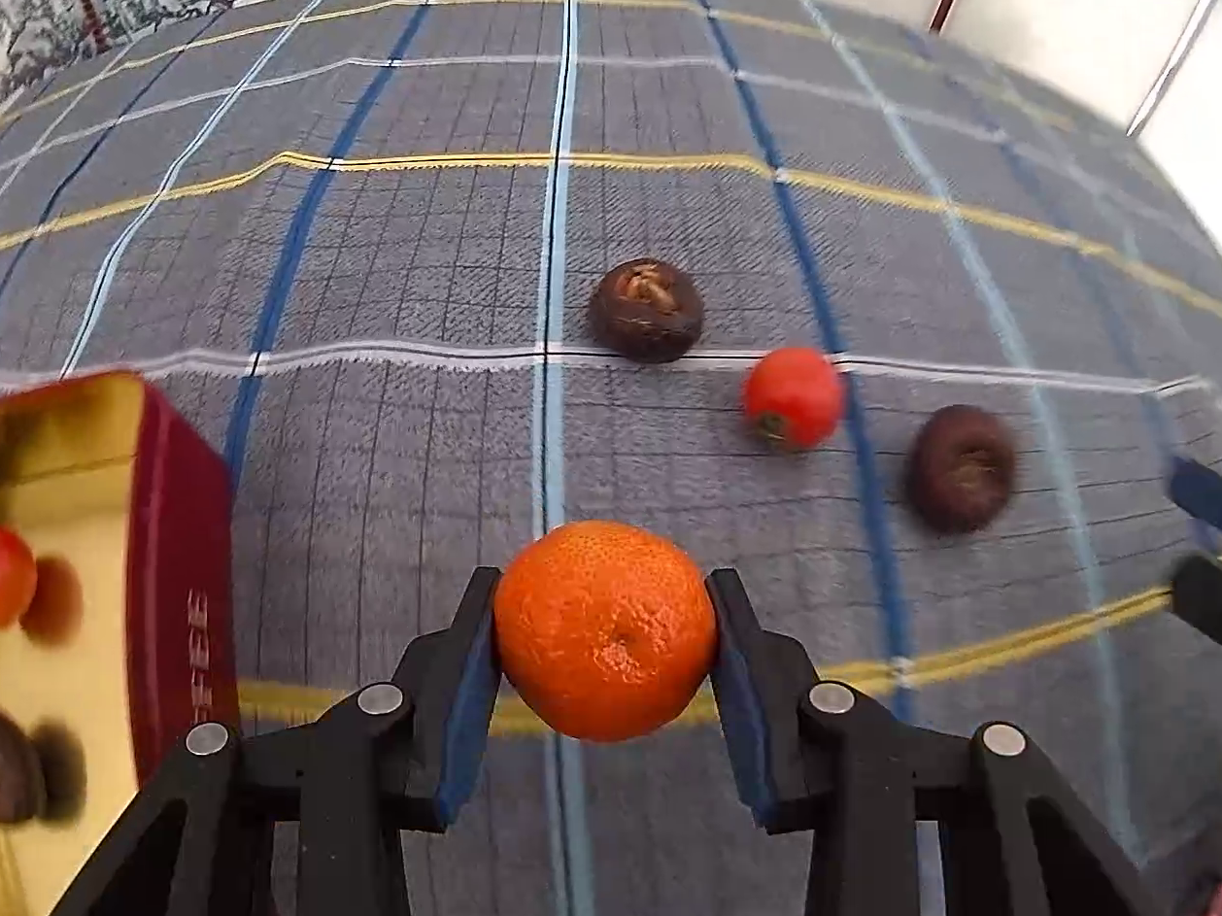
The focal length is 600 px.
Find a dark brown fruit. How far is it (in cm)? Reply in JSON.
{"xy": [646, 305], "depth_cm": 18.1}
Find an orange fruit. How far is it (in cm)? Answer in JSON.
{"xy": [602, 612], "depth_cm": 9.6}
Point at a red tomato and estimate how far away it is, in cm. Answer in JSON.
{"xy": [792, 397], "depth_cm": 16.7}
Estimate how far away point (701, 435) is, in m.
0.184
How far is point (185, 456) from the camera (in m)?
0.130
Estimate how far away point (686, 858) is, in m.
0.124
